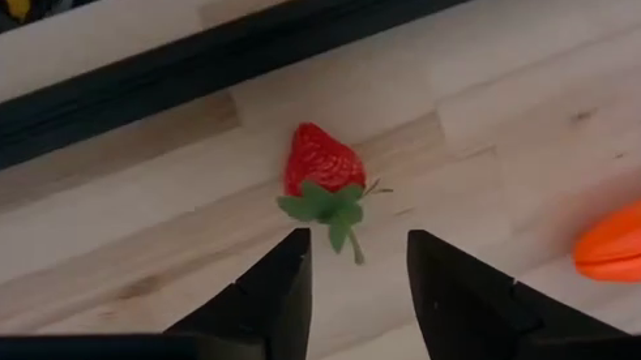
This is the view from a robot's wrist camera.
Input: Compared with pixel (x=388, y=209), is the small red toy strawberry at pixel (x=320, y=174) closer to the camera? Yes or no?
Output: yes
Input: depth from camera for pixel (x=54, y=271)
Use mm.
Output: approximately 169 mm
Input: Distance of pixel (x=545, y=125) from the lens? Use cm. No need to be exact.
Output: approximately 19 cm
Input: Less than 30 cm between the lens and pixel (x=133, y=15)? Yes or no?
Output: yes
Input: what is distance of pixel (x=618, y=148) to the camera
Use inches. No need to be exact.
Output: approximately 8 in
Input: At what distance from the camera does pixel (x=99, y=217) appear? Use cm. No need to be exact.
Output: approximately 17 cm
